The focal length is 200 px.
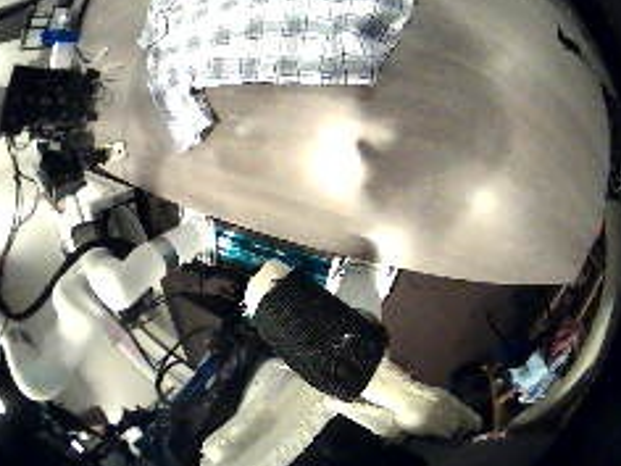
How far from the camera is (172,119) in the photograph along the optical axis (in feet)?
0.925

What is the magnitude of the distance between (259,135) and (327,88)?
0.128 meters

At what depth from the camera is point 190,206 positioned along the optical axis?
0.386m

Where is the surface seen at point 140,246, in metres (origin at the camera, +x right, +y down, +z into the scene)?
(-0.386, 0.043, 0.355)

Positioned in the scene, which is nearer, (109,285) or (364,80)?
(364,80)

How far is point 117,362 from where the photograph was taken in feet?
7.638

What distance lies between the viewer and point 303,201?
0.317 meters

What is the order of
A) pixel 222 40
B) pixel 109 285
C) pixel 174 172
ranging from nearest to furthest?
pixel 222 40, pixel 109 285, pixel 174 172

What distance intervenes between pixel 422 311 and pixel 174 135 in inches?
62.96

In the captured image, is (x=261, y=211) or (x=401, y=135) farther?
(x=261, y=211)

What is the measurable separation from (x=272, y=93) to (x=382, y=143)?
17.7 centimetres

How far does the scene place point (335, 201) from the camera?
30.5 centimetres

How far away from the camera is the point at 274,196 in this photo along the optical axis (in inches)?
12.80

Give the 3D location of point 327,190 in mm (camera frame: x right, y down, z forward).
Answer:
(27, -63, 301)

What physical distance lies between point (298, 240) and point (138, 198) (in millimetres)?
2039

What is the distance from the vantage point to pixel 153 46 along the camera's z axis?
0.216m

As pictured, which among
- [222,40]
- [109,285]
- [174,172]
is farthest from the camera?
[174,172]

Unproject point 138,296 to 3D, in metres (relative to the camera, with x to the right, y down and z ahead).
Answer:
(-0.346, 0.146, 0.308)

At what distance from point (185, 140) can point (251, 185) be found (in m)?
0.158

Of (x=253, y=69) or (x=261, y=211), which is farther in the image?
(x=261, y=211)

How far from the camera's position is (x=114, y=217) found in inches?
43.18

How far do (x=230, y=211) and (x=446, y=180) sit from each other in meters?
0.367

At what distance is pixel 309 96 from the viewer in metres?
0.243
